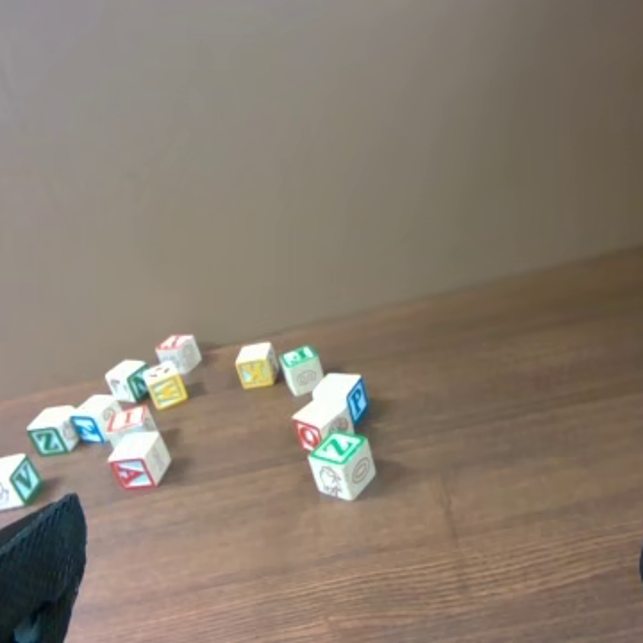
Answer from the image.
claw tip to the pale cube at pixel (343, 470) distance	0.283 m
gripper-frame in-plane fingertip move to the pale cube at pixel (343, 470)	left by 0.014 m, then down by 0.170 m
